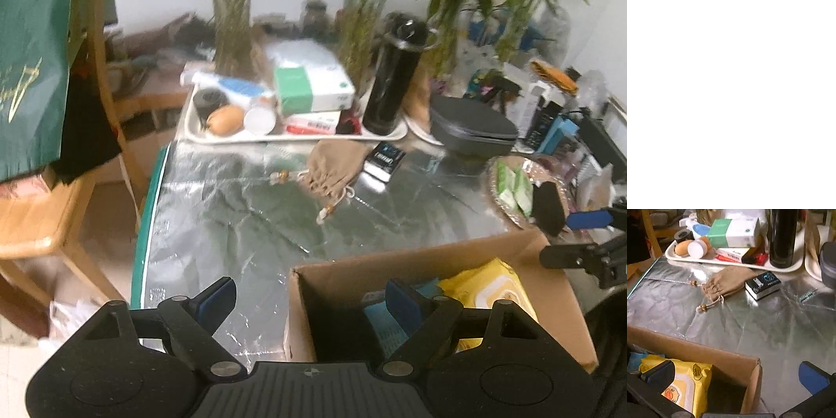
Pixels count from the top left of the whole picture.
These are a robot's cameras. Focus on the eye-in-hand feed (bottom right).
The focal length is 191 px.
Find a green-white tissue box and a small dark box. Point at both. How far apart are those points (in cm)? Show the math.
Green-white tissue box: at (732, 233), depth ≈ 46.7 cm
Small dark box: at (763, 285), depth ≈ 42.9 cm
Gap in the image plane ≈ 16.4 cm
Depth gap = 46.7 - 42.9 = 3.8 cm
Total distance = √(gap in the image plane² + depth gap²) = √(16.4² + 3.8²) = 16.8 cm
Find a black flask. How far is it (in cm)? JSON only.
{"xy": [783, 224], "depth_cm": 39.1}
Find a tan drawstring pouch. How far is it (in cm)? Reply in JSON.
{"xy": [728, 284], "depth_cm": 45.9}
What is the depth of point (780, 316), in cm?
41.1
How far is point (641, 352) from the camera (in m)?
0.273
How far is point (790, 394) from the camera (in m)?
0.314
